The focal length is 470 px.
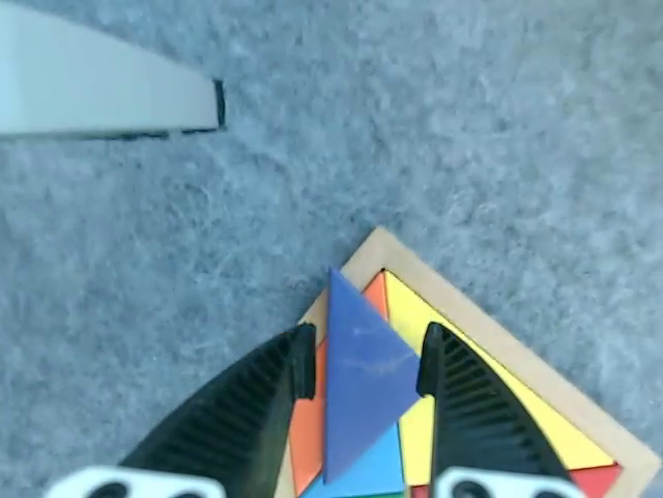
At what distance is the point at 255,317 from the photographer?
173mm

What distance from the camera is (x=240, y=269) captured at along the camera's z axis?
0.572ft

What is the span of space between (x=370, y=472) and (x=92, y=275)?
0.123 m

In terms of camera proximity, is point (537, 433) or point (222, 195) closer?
point (537, 433)

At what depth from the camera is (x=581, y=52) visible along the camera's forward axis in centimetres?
18.4

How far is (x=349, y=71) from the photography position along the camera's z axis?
0.608 ft

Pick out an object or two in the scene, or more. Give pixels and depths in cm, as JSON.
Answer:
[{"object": "blue triangle", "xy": [356, 399], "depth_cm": 16.6}]

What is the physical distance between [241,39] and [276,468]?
6.08 inches

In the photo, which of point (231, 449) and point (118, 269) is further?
point (118, 269)

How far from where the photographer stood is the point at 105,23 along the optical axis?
183 mm

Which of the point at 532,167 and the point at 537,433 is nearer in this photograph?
the point at 537,433

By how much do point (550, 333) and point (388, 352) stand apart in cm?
6.3

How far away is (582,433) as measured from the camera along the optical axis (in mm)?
173

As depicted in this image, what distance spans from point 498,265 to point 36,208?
0.567 ft

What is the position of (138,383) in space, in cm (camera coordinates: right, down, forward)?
(-6.7, 5.0, 16.9)

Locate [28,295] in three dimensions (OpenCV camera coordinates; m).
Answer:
(-0.108, 0.019, 0.171)

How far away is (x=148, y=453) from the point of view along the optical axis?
0.082m

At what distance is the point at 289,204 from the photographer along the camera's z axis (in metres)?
0.178
